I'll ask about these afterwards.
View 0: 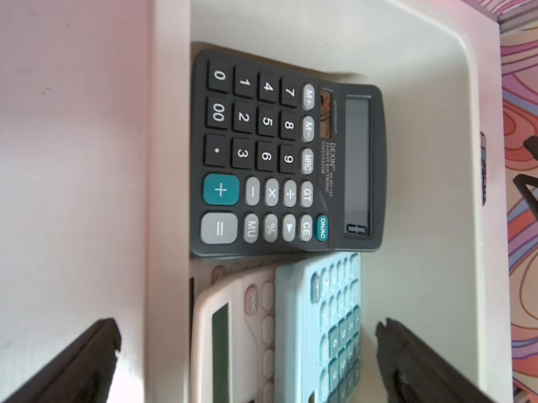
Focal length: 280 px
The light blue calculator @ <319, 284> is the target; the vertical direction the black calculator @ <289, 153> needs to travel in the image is down.
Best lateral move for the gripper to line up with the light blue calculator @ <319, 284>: right.
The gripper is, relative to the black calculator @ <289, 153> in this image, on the left.
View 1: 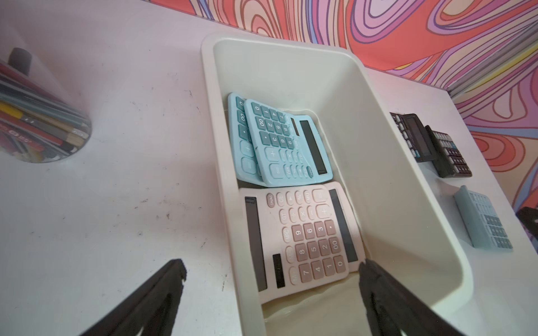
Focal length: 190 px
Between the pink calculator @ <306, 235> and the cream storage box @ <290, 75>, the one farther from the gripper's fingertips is the cream storage box.
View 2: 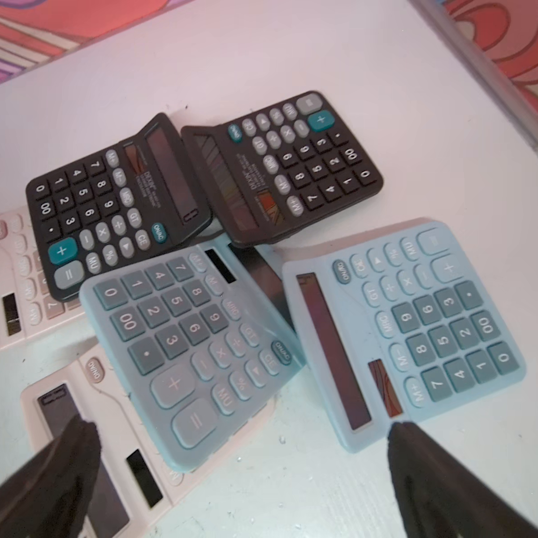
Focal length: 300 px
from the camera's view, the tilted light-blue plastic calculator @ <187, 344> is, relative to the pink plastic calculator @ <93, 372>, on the right.
